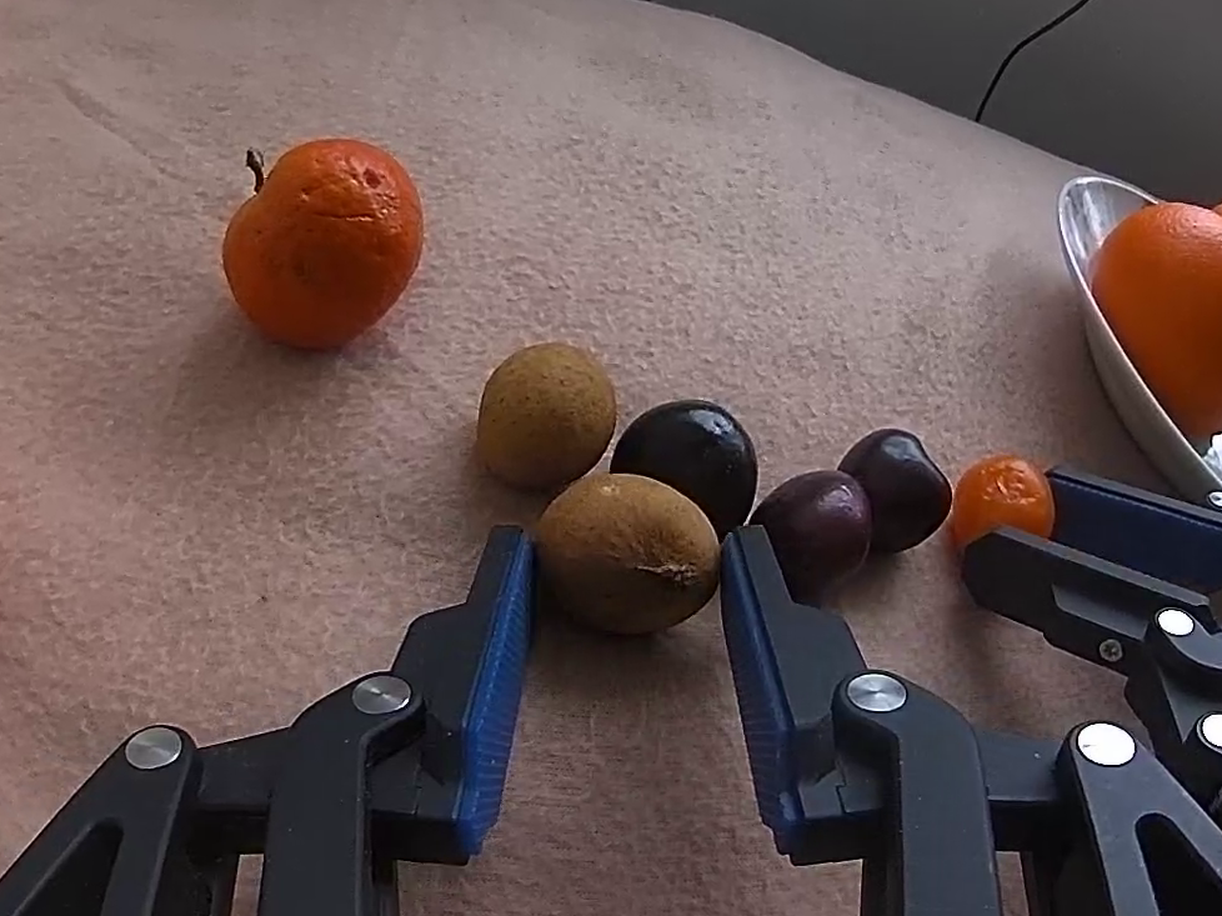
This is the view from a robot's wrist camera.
Query: Looking at the picture, what's the actual width of the small brown fruit near [626, 555] in centimeters? Reply in plain English.
Result: Just about 2.8 centimetres.
